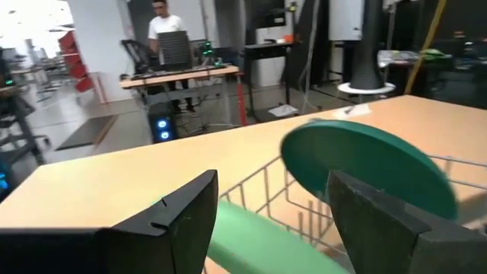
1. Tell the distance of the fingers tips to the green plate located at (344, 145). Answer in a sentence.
I'd put it at 9.6 inches.
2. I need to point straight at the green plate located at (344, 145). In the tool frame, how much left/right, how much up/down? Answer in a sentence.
The gripper should go 4.6 inches right and 2.4 inches down.
